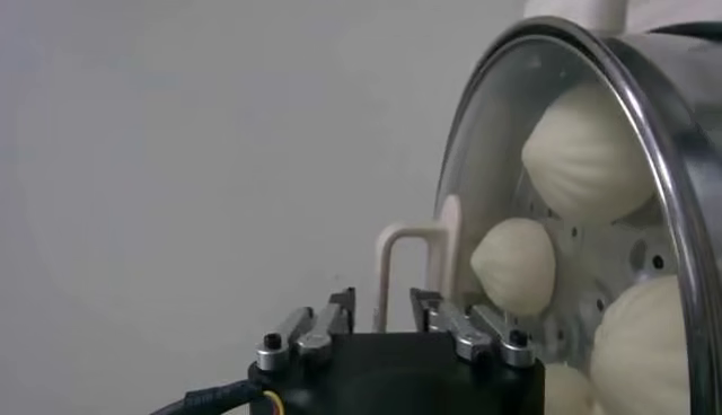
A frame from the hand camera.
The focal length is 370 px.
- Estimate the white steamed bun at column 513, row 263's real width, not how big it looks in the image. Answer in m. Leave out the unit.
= 0.059
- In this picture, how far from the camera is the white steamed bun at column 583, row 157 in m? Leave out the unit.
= 0.188
